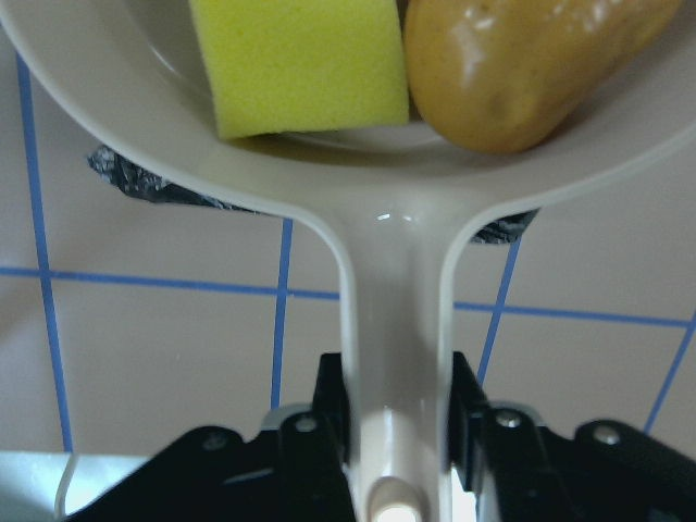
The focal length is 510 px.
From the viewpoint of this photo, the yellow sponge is 17 cm away.
